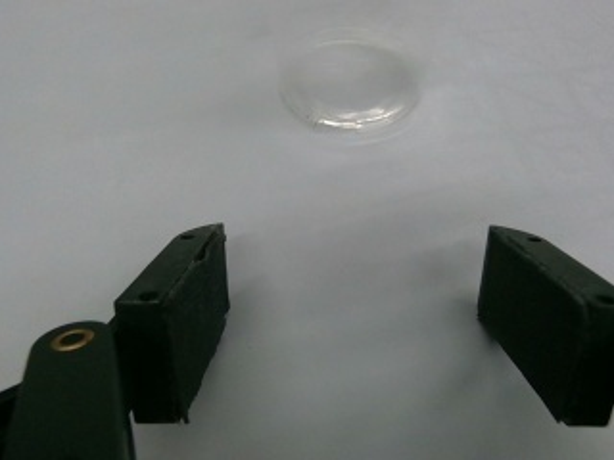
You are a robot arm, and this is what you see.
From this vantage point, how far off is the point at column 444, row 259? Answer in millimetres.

123

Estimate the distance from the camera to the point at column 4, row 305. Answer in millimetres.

119

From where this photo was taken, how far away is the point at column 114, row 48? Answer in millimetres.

172

